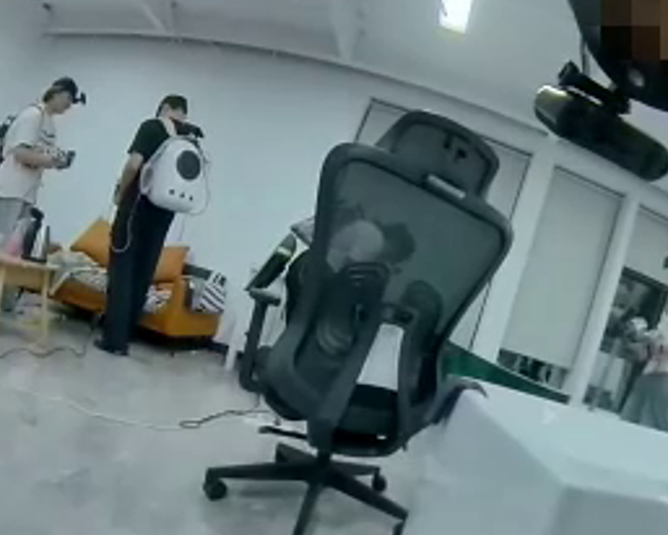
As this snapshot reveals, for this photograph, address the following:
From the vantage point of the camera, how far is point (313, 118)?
361.8 centimetres

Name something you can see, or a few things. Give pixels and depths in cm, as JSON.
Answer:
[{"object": "office chair", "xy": [357, 338], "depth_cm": 93.1}]

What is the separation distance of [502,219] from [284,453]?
1.065 m

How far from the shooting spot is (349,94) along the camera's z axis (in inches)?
141.88

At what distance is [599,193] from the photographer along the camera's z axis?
10.383 ft

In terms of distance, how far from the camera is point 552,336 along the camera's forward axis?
9.986 feet

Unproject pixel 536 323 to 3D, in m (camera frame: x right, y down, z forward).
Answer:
(1.736, 0.434, 3.082)

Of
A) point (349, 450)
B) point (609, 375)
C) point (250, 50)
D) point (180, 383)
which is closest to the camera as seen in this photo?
point (349, 450)

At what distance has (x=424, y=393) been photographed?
1022mm

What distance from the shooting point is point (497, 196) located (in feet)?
10.845

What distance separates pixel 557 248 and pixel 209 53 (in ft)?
12.145

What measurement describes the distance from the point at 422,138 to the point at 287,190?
271.1 centimetres

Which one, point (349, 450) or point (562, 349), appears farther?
point (562, 349)

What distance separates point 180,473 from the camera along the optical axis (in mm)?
1175

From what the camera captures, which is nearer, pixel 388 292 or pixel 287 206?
pixel 388 292

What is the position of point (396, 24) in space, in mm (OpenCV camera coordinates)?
(360, -1894, 2982)

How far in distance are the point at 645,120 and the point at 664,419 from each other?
2484mm

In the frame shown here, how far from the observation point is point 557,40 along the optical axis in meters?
2.358
